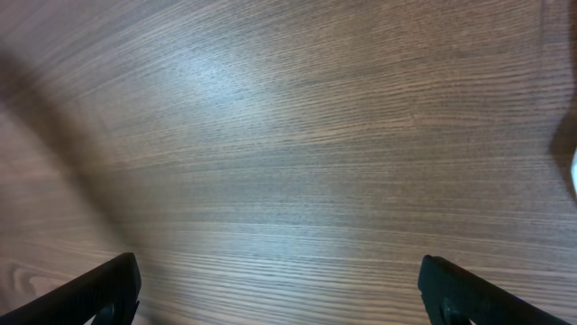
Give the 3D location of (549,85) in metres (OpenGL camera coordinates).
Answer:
(0.170, 0.049, -0.186)

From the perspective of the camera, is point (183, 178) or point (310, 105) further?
point (183, 178)

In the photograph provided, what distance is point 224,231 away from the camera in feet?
1.129

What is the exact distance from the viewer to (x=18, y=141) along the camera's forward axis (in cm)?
47.2

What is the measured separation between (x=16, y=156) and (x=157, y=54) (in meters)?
0.384

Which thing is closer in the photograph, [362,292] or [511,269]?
[511,269]

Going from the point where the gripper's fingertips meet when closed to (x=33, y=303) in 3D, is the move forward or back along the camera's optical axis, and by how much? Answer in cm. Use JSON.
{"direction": "back", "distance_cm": 3.4}

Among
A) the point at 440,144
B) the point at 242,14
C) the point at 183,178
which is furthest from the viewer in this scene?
the point at 183,178

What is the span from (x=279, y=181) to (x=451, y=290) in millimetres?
219

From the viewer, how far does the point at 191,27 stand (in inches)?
10.93

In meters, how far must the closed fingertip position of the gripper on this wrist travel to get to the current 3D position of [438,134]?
0.180

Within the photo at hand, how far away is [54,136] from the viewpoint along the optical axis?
426 mm

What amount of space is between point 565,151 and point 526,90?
0.048 meters

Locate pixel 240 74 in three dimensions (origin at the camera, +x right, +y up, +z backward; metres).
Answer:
(-0.042, 0.081, -0.272)

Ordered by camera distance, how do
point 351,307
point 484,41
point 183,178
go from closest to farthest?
point 484,41 → point 351,307 → point 183,178

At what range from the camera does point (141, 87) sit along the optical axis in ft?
1.072

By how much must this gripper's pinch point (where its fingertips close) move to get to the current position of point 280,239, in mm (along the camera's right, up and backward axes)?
(-5, -49, -219)

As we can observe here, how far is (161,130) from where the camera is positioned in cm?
33.4

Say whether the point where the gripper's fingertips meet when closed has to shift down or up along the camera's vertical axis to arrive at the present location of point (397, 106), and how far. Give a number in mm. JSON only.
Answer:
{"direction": "up", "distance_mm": 78}

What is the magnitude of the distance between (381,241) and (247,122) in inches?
6.63

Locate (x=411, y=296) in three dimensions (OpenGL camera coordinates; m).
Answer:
(0.118, -0.126, -0.272)

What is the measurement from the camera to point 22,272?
0.641 meters

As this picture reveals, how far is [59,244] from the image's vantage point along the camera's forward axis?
20.71 inches

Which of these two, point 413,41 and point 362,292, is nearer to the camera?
point 413,41

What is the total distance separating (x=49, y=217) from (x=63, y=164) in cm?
14.2

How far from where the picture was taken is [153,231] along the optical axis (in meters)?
0.400

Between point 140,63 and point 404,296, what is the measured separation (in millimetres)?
361
